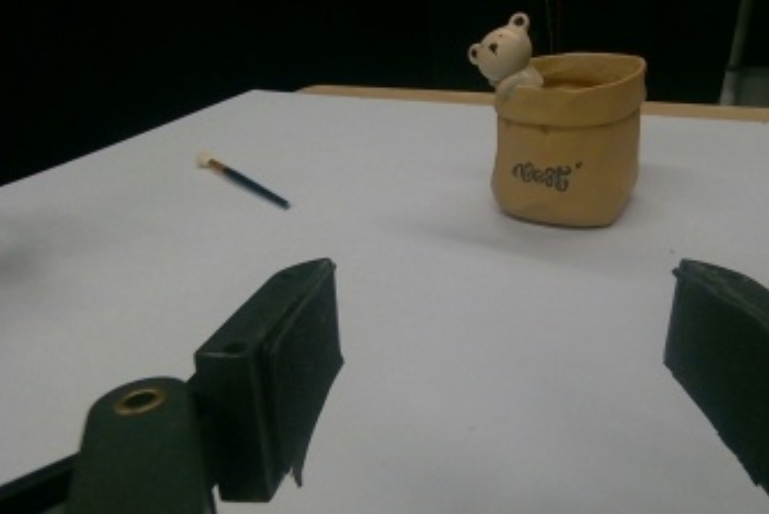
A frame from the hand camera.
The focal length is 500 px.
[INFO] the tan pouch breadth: 7.3 cm
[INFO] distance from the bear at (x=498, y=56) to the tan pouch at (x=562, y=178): 6.8 cm
